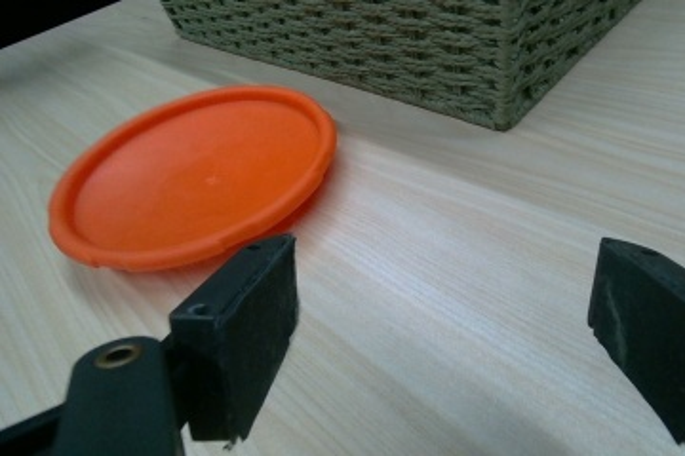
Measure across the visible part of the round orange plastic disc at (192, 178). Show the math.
Actual span: about 14.7 cm
Opposite edges: (50, 226), (335, 131)
Span in pixels = sqrt((335 - 50)^2 + (226 - 131)^2) = 300 px
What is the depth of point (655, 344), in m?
0.076
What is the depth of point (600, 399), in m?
0.130
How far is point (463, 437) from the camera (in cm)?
12.9
